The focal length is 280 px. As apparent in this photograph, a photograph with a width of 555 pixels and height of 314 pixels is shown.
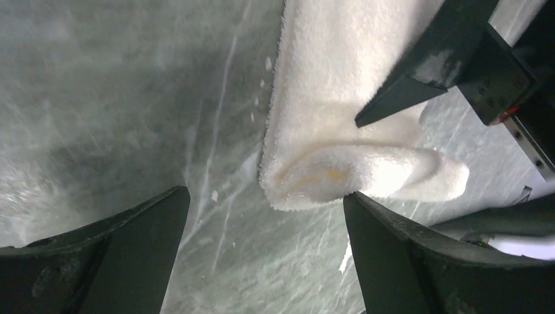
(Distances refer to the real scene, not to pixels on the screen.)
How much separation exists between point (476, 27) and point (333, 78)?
7.7cm

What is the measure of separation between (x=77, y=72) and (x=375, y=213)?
127mm

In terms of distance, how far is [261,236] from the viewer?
207 millimetres

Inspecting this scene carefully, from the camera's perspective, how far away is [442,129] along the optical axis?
299 millimetres

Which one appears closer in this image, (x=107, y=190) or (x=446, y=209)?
(x=107, y=190)

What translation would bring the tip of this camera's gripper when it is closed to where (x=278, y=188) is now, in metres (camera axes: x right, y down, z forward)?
(0.007, 0.000, 0.017)

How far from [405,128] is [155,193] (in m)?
0.182

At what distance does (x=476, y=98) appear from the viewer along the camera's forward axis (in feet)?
0.609

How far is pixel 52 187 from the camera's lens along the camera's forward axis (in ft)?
0.394

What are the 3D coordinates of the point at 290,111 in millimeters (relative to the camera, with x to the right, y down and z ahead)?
(8, -26, 157)

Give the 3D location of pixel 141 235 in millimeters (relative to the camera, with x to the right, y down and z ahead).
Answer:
(-47, 27, 98)

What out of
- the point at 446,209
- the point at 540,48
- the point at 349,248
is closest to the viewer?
the point at 540,48

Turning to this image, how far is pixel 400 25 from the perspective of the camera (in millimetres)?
170

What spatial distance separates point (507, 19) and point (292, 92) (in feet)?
0.916

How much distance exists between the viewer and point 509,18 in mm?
284

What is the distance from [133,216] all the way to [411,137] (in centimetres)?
20.4

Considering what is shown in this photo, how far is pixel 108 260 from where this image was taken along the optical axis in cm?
7.9

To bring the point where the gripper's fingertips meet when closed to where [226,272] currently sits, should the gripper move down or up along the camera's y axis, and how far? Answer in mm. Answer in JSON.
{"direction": "down", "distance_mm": 64}

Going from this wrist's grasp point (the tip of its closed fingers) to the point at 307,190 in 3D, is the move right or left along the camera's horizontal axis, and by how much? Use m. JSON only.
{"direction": "right", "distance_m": 0.024}

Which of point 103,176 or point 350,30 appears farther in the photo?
point 350,30

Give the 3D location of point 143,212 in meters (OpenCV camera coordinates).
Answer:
(-0.048, 0.020, 0.102)

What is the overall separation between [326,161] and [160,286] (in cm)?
10.3

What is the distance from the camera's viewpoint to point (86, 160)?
124 millimetres

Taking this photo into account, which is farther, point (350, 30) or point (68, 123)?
point (350, 30)

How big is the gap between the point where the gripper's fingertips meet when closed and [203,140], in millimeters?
43

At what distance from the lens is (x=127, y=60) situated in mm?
117

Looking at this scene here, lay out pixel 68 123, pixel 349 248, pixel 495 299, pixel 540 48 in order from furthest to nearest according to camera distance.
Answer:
pixel 349 248 → pixel 540 48 → pixel 68 123 → pixel 495 299
